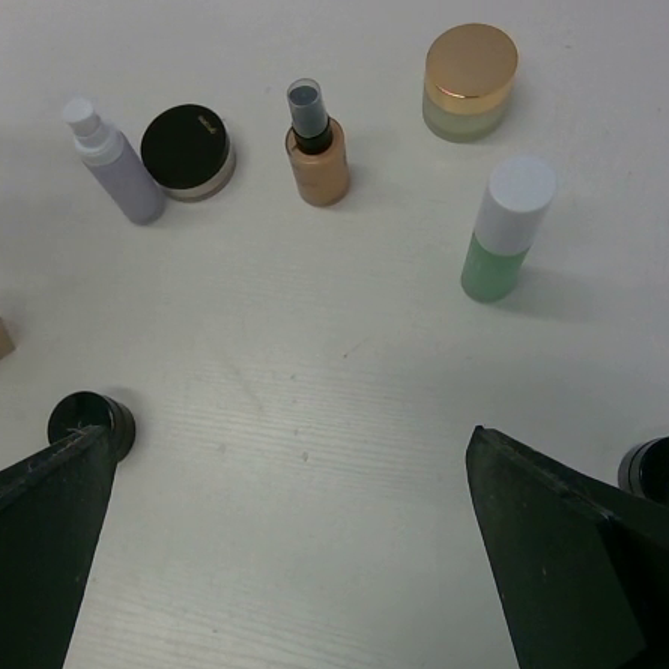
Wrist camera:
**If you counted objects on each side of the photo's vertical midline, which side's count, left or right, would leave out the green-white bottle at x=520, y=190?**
left

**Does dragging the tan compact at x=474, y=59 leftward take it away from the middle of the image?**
no

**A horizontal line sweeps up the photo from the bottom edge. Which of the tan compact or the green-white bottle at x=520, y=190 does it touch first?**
the green-white bottle

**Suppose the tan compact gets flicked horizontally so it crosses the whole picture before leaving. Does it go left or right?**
left

